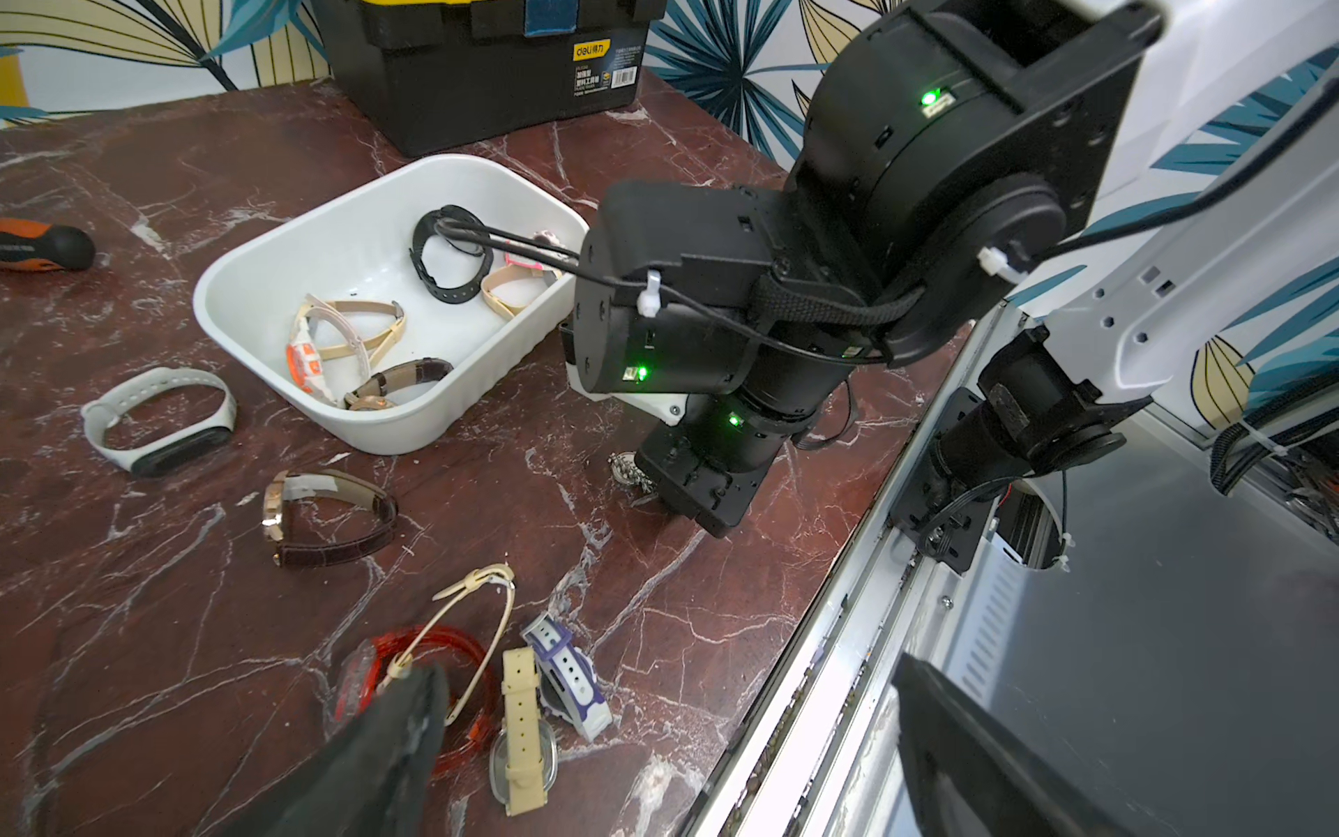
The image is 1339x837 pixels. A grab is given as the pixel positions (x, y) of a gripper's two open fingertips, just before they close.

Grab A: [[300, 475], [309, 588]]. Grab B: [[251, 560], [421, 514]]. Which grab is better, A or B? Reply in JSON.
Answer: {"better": "B", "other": "blocked"}

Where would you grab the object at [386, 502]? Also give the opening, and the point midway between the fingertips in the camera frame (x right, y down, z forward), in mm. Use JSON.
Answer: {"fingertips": [[262, 496], [404, 554]], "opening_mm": 90, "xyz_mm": [-201, 61, 281]}

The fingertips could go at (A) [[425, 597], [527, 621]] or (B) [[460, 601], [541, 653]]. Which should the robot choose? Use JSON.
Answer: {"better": "A", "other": "finger_hits_object"}

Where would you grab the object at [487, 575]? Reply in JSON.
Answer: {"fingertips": [[393, 638], [556, 600]]}

